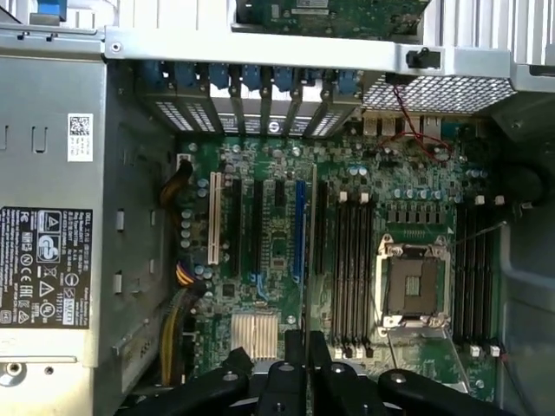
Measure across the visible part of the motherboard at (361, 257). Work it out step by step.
True span ≈ 31.4 cm
Opposite edges: (180, 253), (494, 260)
Apparent span = sqrt((494 - 180)^2 + (260 - 253)^2) = 314 px
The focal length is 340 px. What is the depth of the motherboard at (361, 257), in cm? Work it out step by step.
Depth = focal length * true span / apparent span = 340 * 31.4 / 314 = 34.0 cm
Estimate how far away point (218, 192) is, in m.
0.32
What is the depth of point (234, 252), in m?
0.32
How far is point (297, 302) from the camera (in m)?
0.34
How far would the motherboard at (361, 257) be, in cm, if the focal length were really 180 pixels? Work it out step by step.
Depth = focal length * true span / apparent span = 180 * 31.4 / 314 = 18.0 cm
